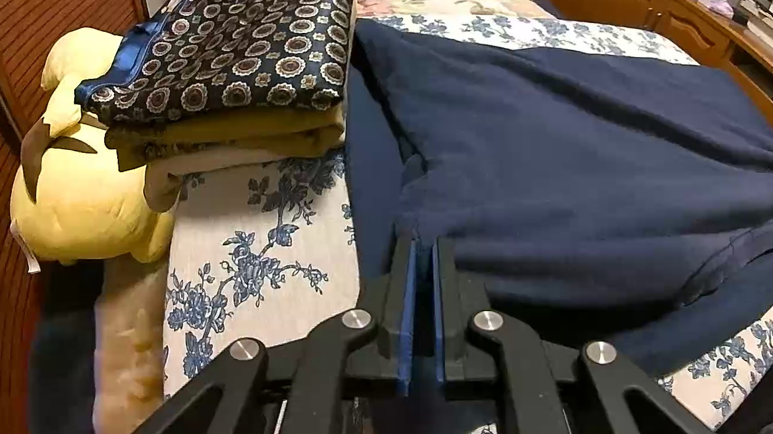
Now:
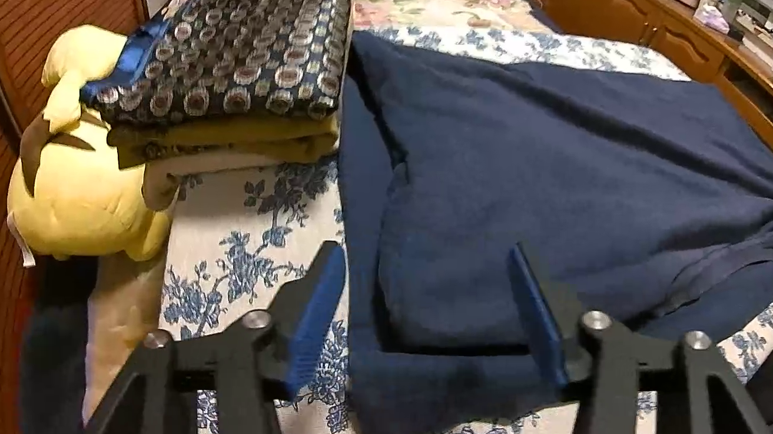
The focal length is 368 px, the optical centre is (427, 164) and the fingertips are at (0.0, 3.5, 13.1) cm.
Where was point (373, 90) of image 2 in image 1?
[379, 79]
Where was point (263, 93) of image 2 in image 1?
[264, 85]
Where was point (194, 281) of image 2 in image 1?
[198, 284]
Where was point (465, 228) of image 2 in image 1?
[479, 219]
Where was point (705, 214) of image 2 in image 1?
[720, 200]
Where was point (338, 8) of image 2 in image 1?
out of view
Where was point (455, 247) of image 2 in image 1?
[469, 239]
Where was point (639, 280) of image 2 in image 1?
[660, 268]
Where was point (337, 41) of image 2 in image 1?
[340, 29]
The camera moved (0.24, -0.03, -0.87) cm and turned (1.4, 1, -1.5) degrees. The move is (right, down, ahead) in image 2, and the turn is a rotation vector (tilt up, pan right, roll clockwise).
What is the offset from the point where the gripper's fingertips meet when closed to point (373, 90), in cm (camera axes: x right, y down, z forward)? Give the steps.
Same point in image 1: (379, 79)
Lens distortion: small
With the camera's turn undone = (379, 79) rotated by (-1.4, -1, 1.5) degrees = (375, 87)
Parallax in y = 87 - 90 = -3 px, too small to triangulate
Estimated depth: about 26.8 cm
Right of the camera = (x - centre x) * depth / focal length = (373 - 427) * 26.8 / 368 = -3.9 cm
Down from the camera = (y - centre y) * depth / focal length = (90 - 164) * 26.8 / 368 = -5.4 cm
Offset = (right, down, depth) - fingertips = (-3.9, -5.4, 26.8) - (0.0, 3.5, 13.1) = (-3.9, -8.9, 13.7) cm
Between the fingers? no
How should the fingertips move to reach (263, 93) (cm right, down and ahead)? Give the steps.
Same point in image 1: (264, 85)
Lens distortion: too large to triangulate
Estimated depth: about 17.0 cm
Right of the camera: about -8.3 cm
Down from the camera: about -3.6 cm
Offset = (right, down, depth) - fingertips = (-8.3, -3.6, 17.0) - (0.0, 3.5, 13.1) = (-8.3, -7.1, 3.9) cm
Between the fingers? no
